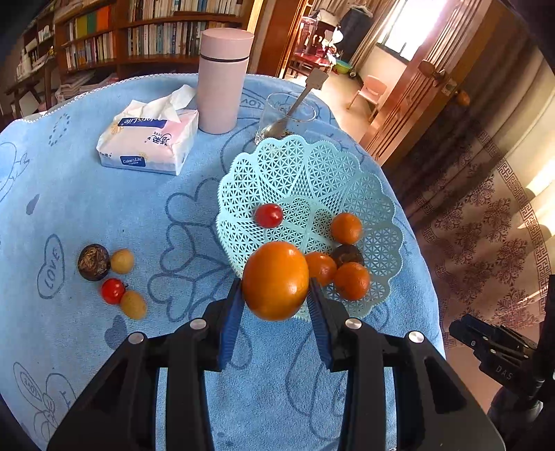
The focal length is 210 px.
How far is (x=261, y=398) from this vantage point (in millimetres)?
162

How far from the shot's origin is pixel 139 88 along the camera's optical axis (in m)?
0.273

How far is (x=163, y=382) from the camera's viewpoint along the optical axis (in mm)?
143

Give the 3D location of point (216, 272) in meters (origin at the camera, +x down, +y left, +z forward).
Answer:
(0.044, 0.059, 0.208)

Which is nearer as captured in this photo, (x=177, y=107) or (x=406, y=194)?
(x=177, y=107)

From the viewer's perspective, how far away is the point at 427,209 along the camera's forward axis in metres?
0.713

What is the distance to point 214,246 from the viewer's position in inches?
8.61

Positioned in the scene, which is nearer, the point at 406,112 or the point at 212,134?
the point at 212,134

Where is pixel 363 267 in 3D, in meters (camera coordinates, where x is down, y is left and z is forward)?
(0.038, -0.087, 0.196)

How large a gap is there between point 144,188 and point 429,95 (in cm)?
72.9

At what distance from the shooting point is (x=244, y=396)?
0.158 meters

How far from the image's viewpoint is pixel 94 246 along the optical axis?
0.163 meters

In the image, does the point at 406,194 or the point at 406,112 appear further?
the point at 406,194

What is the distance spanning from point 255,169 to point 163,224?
122mm

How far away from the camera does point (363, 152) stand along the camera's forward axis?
344mm

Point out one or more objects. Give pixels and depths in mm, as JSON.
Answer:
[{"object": "red tomato", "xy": [113, 290], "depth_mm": 153}, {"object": "dark fruit", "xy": [348, 254], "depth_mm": 229}, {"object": "large orange", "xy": [275, 280], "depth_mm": 103}, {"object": "cherry tomato", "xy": [269, 215], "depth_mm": 229}, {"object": "tissue pack", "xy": [149, 139], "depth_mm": 201}, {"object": "basket", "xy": [312, 173], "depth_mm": 275}]

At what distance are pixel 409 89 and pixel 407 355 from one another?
1179mm

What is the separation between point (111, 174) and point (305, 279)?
0.905 feet
